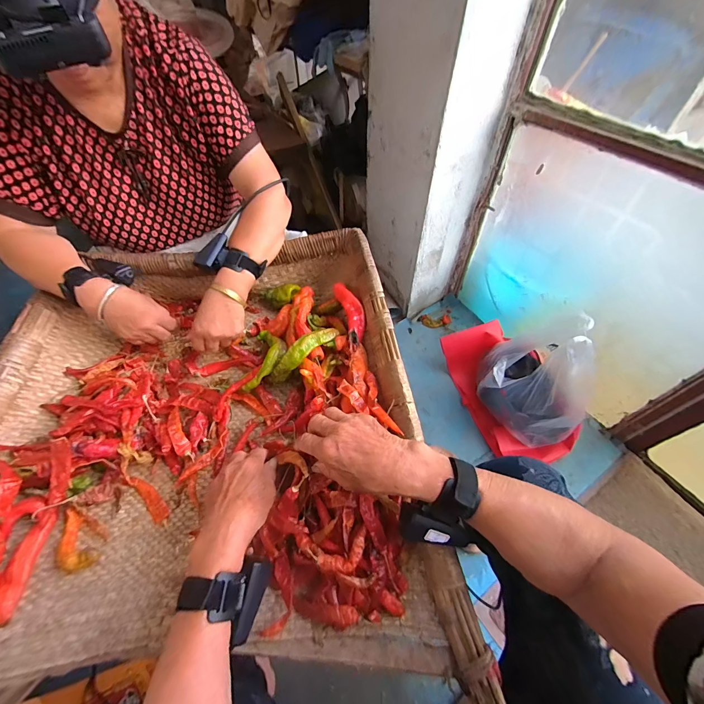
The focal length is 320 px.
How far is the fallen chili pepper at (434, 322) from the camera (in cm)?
111.6
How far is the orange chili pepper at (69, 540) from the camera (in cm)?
40.0
